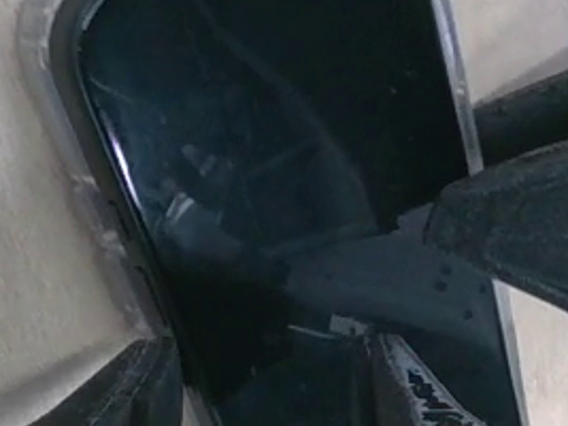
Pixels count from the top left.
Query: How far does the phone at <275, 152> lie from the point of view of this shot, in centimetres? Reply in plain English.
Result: The camera sees the phone at <275, 152> at a depth of 15.2 cm.
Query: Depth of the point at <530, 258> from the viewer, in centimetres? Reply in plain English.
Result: Seen from the camera, the point at <530, 258> lies at a depth of 15.9 cm.
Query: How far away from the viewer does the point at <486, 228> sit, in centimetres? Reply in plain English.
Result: The point at <486, 228> is at a depth of 15.9 cm.
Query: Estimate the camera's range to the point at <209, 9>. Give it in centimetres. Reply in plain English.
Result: The point at <209, 9> appears at a camera distance of 13.9 cm.
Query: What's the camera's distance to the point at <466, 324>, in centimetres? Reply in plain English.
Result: In camera coordinates, the point at <466, 324> has a depth of 19.0 cm.
